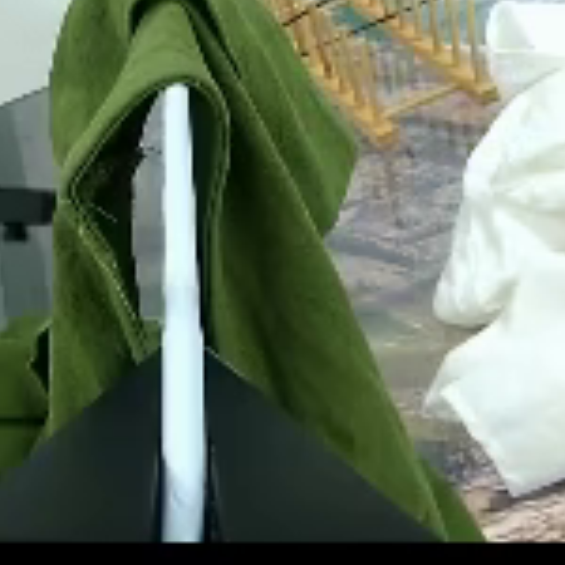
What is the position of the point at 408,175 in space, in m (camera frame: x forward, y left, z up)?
(0.777, -0.110, 0.095)

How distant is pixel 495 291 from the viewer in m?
0.611

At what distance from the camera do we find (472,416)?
539 mm

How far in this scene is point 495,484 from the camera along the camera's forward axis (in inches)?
20.42

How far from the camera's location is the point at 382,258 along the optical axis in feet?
2.296

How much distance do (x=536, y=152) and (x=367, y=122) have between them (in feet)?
0.834

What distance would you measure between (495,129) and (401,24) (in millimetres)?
367

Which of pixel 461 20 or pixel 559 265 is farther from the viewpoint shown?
pixel 461 20

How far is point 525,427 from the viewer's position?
1.745 ft

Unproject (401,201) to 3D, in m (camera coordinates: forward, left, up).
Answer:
(0.749, -0.100, 0.069)

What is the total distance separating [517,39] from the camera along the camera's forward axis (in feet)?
2.580

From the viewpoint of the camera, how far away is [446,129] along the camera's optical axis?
2.683ft

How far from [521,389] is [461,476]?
0.069m

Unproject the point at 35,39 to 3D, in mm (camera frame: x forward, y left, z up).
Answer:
(1075, 315, 312)

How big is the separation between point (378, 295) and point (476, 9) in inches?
18.30

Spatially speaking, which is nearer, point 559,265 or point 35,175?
point 559,265

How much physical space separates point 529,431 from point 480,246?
15.2cm

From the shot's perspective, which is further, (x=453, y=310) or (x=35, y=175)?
(x=35, y=175)

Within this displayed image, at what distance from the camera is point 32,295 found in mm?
765

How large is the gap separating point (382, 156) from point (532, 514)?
0.397m

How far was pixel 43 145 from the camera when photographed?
990 mm
